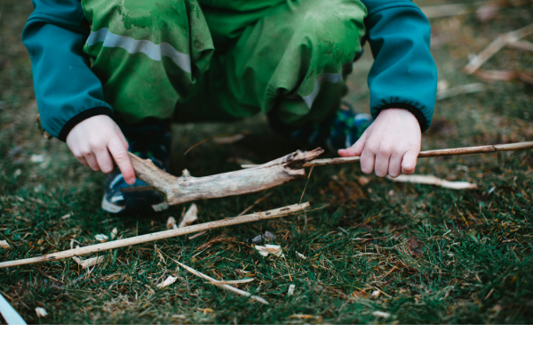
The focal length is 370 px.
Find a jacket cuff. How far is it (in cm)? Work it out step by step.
Location: (82, 118)
Endpoints: (58, 136), (106, 107)
Size in the image = sqrt((106 - 58)^2 + (136 - 107)^2) = 56 px
True size ≈ 6.8 cm
Depth = focal length * true size / size in the image = 370 * 6.8 / 56 = 44.9 cm
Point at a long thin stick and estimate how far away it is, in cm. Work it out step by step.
Location: (222, 285)
Endpoints: (175, 261), (267, 303)
Size in the image = sqrt((267 - 175)^2 + (303 - 261)^2) = 101 px
True size ≈ 11.9 cm
Depth = focal length * true size / size in the image = 370 * 11.9 / 101 = 43.6 cm
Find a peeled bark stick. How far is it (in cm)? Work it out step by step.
Location: (224, 179)
Endpoints: (137, 177), (323, 150)
Size in the image = sqrt((323 - 137)^2 + (177 - 150)^2) = 188 px
True size ≈ 23.0 cm
Depth = focal length * true size / size in the image = 370 * 23.0 / 188 = 45.3 cm
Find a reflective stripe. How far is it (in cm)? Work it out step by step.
Location: (140, 47)
Endpoints: (91, 34), (190, 60)
Size in the image = sqrt((190 - 91)^2 + (60 - 34)^2) = 102 px
True size ≈ 13.0 cm
Depth = focal length * true size / size in the image = 370 * 13.0 / 102 = 47.2 cm
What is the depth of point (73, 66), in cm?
46.7
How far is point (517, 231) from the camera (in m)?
0.474
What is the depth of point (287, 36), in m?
0.506
